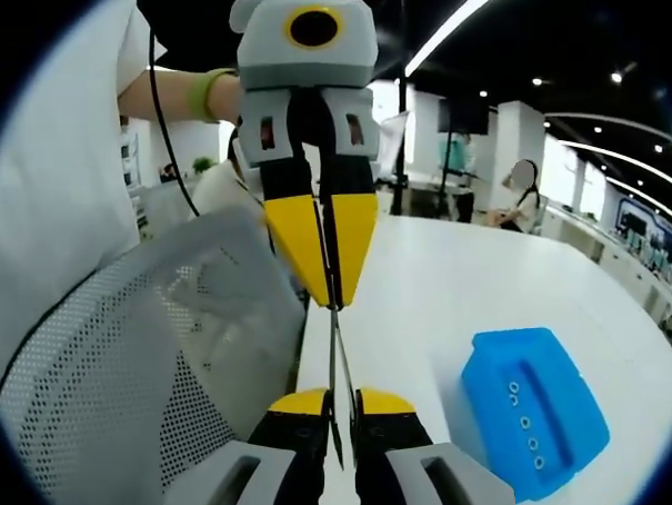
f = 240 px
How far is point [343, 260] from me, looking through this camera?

9.0 cm

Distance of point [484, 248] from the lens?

53.2 cm

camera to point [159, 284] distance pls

14.4 cm

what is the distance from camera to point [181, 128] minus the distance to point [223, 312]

276.0 cm

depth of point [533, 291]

34.2 cm

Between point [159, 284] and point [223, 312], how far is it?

6.6 cm

